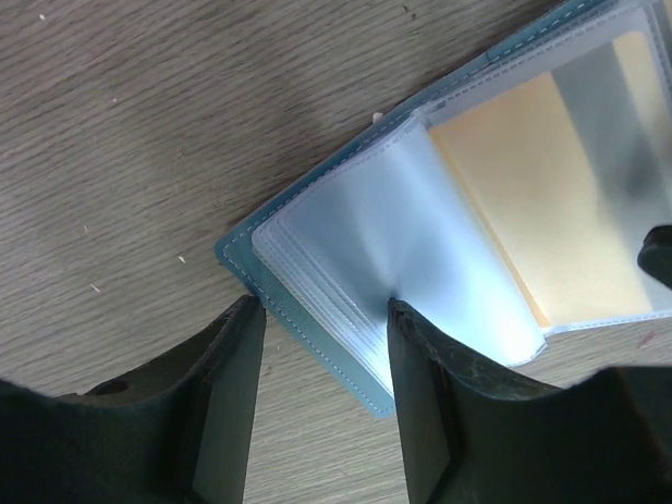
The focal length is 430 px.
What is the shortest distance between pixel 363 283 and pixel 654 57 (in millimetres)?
102

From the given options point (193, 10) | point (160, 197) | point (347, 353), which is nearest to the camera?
point (193, 10)

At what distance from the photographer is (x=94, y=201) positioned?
0.14 m

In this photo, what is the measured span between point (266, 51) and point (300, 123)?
0.02m

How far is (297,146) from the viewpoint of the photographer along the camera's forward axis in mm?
131

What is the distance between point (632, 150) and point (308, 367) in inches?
5.15

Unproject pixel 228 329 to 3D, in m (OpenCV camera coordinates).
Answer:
(-0.027, 0.019, 0.107)

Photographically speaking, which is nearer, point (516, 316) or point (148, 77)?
point (148, 77)

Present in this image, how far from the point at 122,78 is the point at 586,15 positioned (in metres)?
0.13

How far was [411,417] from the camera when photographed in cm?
10.3

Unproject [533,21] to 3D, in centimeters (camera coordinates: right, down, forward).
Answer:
(5.4, -6.3, 11.7)

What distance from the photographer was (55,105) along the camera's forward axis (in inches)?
4.87

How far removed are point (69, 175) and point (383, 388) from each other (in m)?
0.13

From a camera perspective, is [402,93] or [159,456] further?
[402,93]

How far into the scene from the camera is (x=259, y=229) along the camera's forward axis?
0.454 ft

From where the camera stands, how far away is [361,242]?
13.5 cm

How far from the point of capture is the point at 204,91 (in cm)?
12.4

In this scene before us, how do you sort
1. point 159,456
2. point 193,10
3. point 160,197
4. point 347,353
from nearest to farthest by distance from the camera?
point 159,456 < point 193,10 < point 160,197 < point 347,353

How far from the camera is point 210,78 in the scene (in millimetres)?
122

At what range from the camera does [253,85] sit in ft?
0.40

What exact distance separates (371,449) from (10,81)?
19.0cm

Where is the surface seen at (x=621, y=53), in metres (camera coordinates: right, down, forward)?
(0.076, -0.053, 0.113)

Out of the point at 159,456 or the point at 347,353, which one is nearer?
the point at 159,456
